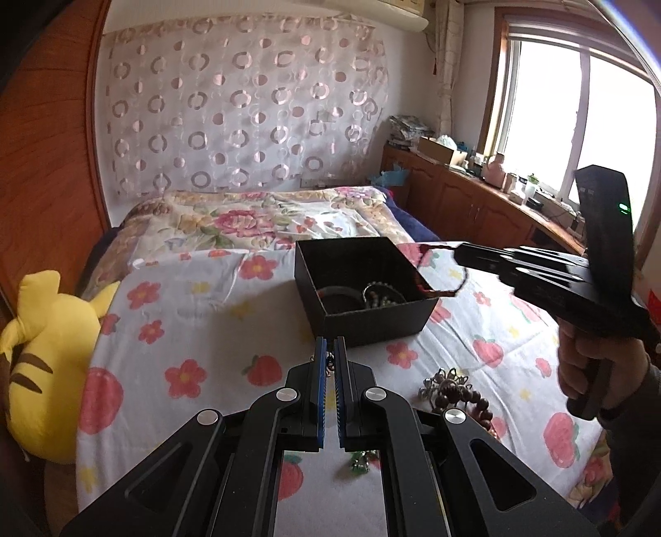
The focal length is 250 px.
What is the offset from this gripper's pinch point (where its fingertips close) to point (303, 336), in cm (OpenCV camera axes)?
(-2.7, 2.4, 13.3)

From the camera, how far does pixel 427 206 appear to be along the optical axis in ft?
5.763

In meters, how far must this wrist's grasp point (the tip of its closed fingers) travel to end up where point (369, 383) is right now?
0.046

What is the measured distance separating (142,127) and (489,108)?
2.626m

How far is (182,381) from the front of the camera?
0.198 m

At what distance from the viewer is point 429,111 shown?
71.34 inches

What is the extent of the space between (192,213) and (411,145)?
175.5cm

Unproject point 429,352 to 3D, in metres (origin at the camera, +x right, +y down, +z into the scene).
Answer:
(0.112, 0.080, 0.263)

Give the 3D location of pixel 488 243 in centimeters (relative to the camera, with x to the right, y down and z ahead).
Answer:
(95.6, -22.6, 130.6)

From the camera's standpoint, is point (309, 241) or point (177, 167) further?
point (177, 167)

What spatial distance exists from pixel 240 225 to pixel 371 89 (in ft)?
5.500

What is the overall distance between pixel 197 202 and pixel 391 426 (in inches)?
51.58

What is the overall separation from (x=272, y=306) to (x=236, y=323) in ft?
0.158

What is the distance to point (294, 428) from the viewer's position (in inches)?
2.63

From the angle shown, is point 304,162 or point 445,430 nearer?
point 445,430

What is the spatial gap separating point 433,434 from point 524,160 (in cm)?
212.9

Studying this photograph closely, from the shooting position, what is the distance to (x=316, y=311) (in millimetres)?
239

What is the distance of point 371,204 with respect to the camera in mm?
1273

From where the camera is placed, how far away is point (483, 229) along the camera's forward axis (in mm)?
1328

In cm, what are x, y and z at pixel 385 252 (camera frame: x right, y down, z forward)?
(7.5, -3.9, 33.6)

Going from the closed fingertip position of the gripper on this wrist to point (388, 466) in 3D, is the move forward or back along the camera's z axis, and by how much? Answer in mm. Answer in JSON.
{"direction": "back", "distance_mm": 82}

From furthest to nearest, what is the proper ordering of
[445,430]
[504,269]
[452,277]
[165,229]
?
[165,229] → [452,277] → [504,269] → [445,430]

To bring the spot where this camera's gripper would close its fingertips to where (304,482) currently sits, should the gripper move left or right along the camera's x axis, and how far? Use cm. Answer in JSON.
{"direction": "left", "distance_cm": 1.9}

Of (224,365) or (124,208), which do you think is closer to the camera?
(224,365)

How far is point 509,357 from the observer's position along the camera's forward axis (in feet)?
0.853

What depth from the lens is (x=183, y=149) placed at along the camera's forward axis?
58.81 inches

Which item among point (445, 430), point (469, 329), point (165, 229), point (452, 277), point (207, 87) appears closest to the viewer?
point (445, 430)
